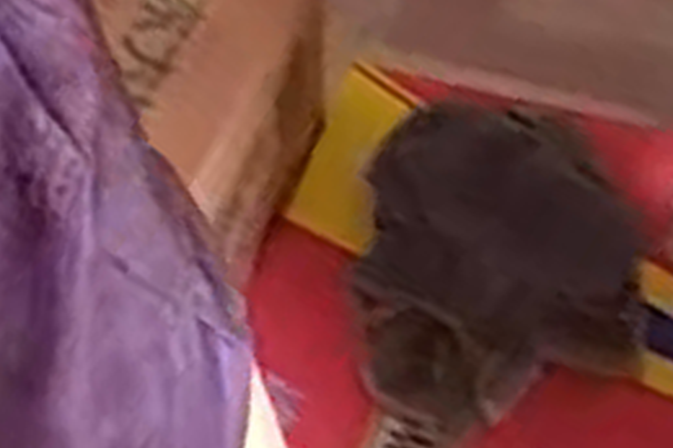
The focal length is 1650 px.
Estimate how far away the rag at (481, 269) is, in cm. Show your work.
Endpoints: (456, 95), (456, 444)
Actual size ≈ 20.2 cm
Size in pixels = 444 − 95 = 349 px
Depth = focal length × actual size / size in pixels = 1650 × 20.2 / 349 = 95.5 cm
